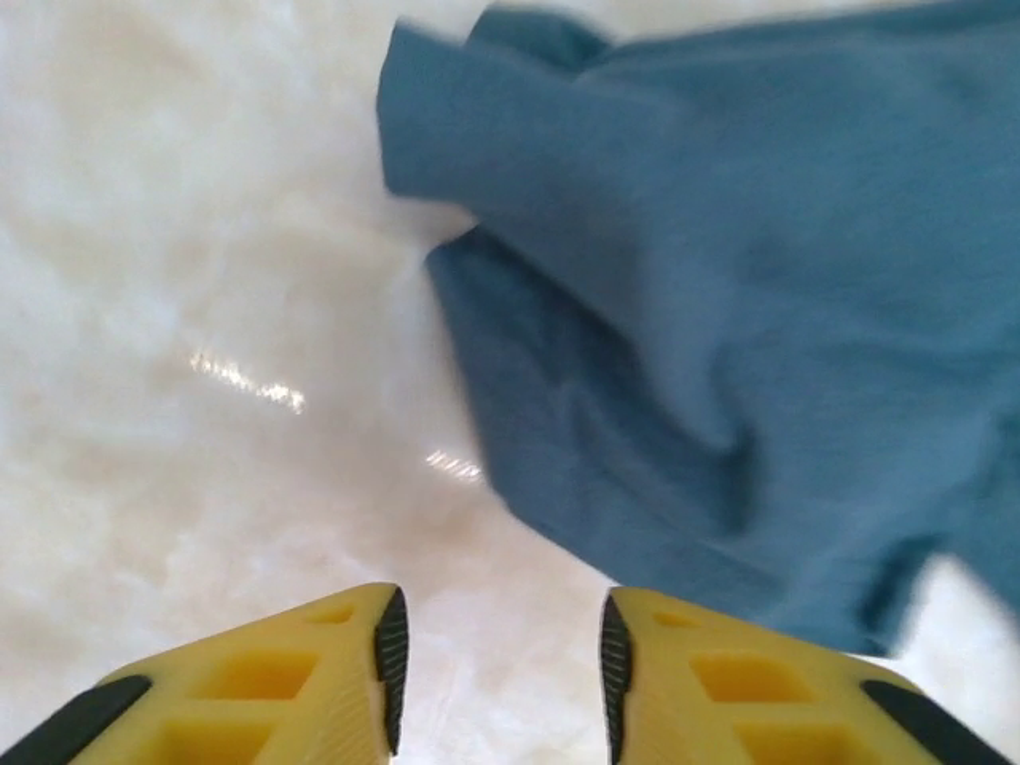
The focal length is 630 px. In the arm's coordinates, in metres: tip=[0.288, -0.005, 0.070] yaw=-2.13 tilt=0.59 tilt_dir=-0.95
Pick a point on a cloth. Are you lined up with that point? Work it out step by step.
Cloth: at (706, 378)
Spot straight below the gripper: (446, 551)
Error right in the picture ≈ 0.057 m
Error up in the picture ≈ 0.041 m
Picture right, in the arm's axes = (cos(yaw), sin(yaw)) = (cos(-2.13), sin(-2.13)) = (-0.531, -0.848)
Picture up, in the arm's axes = (-sin(yaw), cos(yaw)) = (0.848, -0.531)
Move = error right × picture right + error up × picture up = 0.057 × (-0.531, -0.848) + 0.041 × (0.848, -0.531) = (0.005, -0.070) m
New position = tip + move = (0.288, -0.005) + (0.005, -0.070) = (0.293, -0.075) m
Length of the move = √(0.005² + (-0.070)²) = 0.070 m
Lined up (within 0.02 m)? 0.070 ≥ 0.02, so no
